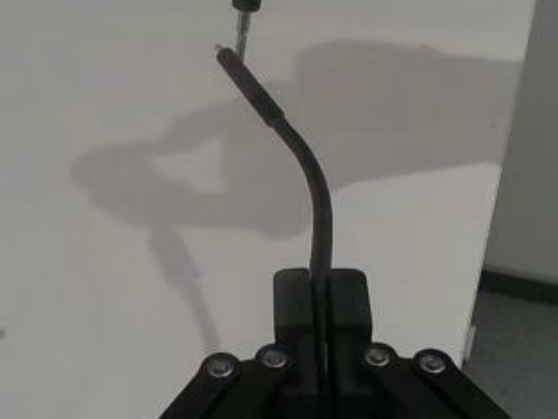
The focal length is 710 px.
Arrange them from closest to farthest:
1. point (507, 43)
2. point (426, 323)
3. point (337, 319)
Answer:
point (337, 319) < point (426, 323) < point (507, 43)

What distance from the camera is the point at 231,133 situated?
0.353m

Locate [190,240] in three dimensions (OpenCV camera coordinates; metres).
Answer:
(-0.039, 0.014, 0.310)

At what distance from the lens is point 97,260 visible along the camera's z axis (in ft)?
1.019

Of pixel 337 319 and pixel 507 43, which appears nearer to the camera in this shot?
pixel 337 319

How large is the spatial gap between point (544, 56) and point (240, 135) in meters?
0.685

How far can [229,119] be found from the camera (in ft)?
1.185

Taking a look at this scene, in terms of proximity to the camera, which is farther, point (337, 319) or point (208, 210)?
point (208, 210)

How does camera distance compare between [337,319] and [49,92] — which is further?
[49,92]

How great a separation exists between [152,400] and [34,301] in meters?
0.076

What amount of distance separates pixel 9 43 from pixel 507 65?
29.0cm

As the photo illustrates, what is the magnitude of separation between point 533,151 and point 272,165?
783 mm

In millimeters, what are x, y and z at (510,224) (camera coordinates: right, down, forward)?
(376, 25, 1132)

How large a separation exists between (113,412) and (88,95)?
0.193 m

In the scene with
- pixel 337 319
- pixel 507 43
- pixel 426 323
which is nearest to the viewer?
pixel 337 319

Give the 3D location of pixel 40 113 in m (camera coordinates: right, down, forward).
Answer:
(-0.128, -0.051, 0.385)

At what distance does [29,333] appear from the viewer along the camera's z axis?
0.950ft

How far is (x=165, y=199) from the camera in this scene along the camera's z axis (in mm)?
329

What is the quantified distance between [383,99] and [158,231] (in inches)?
5.11

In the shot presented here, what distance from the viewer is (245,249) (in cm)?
30.2

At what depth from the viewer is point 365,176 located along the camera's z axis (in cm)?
32.0

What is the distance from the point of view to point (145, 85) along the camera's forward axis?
38.9cm

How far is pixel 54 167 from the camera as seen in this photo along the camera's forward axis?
1.163 feet
